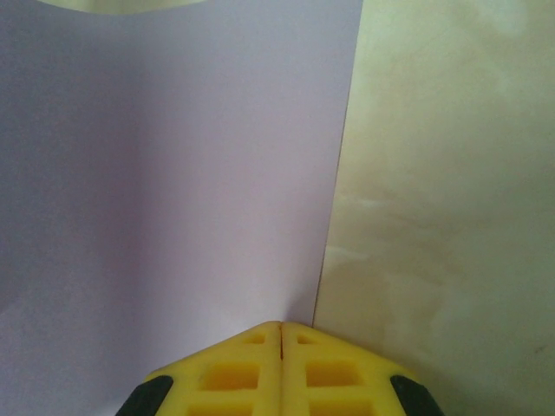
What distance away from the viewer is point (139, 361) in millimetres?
135

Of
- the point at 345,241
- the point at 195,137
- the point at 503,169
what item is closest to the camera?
the point at 503,169

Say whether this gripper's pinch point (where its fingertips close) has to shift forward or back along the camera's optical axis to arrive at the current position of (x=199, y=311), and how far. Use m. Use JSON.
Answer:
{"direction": "forward", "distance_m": 0.023}

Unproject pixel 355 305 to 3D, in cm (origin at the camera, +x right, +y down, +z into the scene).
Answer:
(1.9, 2.2, 8.1)

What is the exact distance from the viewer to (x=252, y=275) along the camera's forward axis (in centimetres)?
9.9

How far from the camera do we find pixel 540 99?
56 millimetres

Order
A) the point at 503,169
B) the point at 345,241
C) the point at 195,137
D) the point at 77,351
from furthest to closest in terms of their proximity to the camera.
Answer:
the point at 77,351 > the point at 195,137 > the point at 345,241 > the point at 503,169

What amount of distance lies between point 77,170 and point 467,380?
150mm

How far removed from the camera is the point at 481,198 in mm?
63

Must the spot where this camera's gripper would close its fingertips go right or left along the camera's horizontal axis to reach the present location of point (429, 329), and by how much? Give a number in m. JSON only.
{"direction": "right", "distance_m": 0.032}

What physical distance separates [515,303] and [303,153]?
54 millimetres

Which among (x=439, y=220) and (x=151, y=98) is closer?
(x=439, y=220)

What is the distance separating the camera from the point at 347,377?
0.233ft

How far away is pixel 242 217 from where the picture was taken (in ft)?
0.325

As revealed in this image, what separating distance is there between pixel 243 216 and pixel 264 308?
2.8 centimetres

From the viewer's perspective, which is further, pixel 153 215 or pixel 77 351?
pixel 77 351

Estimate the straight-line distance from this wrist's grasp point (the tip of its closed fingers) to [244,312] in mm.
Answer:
16

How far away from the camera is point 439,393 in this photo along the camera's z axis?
0.072 meters

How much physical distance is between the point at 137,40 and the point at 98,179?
0.056m

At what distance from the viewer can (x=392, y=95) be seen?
0.229 feet

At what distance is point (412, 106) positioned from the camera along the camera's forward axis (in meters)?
0.068

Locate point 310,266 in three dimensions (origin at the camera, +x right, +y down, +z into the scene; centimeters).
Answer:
(0.8, 1.4, 8.7)

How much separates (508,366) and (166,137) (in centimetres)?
10.9

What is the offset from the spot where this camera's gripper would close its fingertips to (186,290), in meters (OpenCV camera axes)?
(-0.033, -0.008, 0.025)

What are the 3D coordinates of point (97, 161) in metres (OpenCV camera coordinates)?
(-0.072, -0.020, 0.136)

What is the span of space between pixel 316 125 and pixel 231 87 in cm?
2.9

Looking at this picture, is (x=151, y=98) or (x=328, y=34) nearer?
(x=328, y=34)
